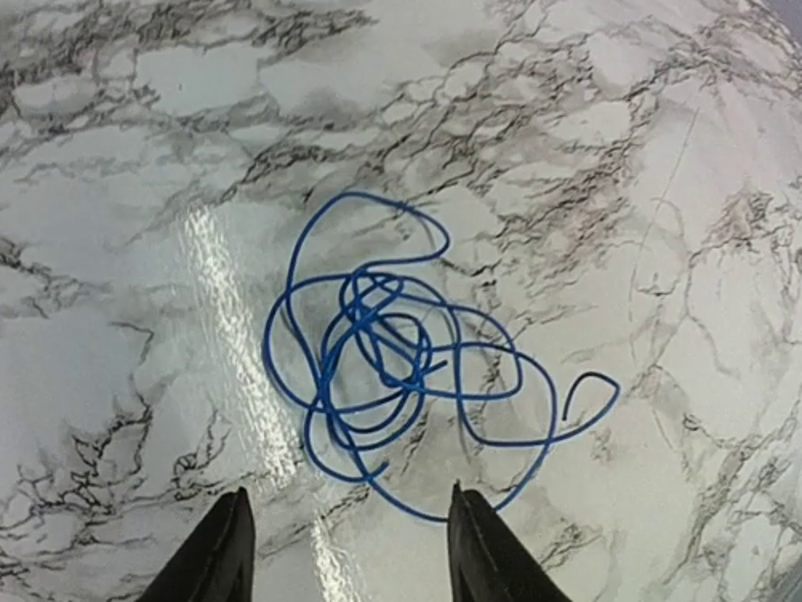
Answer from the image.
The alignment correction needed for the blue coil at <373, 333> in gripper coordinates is 0.009 metres to the right and 0.031 metres down.
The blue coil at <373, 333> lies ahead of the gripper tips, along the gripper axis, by 0.107 metres.
